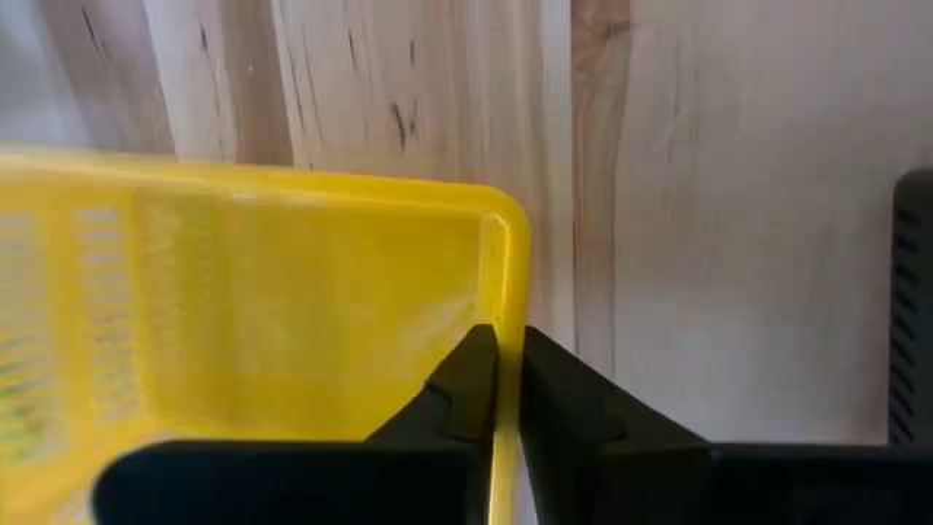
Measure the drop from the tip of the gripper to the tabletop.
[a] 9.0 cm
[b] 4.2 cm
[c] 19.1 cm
b
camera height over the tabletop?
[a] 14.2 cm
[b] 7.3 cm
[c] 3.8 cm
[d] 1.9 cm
a
